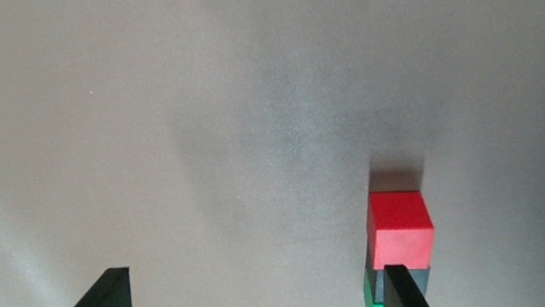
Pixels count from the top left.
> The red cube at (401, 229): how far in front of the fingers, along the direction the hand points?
Around 9.1 cm to go.
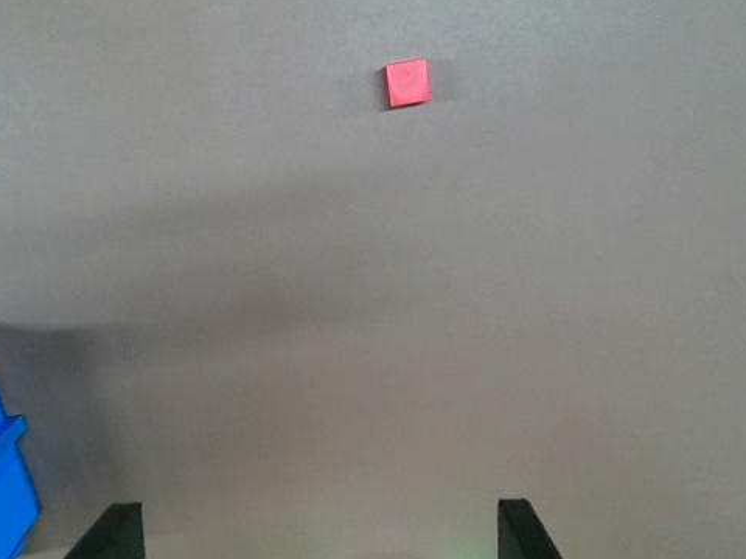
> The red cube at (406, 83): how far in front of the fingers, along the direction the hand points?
Around 37.9 cm to go.
